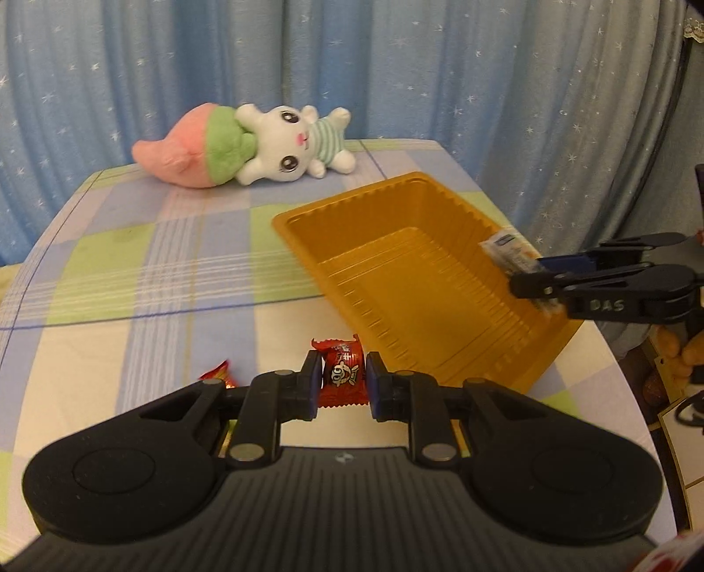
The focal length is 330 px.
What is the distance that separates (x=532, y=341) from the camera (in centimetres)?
30.1

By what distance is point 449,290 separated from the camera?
353 millimetres

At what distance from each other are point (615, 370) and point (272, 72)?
2.402 feet

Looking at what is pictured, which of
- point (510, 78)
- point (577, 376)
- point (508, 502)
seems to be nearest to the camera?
point (508, 502)

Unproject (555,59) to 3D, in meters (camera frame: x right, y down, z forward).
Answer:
(0.511, -0.531, 0.536)

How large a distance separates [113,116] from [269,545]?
2.627ft

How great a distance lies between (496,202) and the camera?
0.89 m

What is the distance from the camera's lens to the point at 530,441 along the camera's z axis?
57 millimetres

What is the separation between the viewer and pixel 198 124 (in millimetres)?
412

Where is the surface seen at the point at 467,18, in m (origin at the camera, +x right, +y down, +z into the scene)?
(0.292, -0.613, 0.549)

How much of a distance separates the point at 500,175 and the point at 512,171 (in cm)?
4.5

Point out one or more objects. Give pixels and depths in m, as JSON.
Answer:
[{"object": "orange tray", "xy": [307, 229], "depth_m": 0.343}, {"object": "snack packet", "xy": [505, 251], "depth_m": 0.232}, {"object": "red wrapped candy", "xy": [341, 374], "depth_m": 0.143}]

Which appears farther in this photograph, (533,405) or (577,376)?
(577,376)

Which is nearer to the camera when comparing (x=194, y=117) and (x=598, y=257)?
(x=598, y=257)

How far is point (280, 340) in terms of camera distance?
12.00 inches

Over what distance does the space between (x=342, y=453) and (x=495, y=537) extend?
0.115 ft

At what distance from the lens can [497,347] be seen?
0.990 feet

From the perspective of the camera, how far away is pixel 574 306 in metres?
0.16
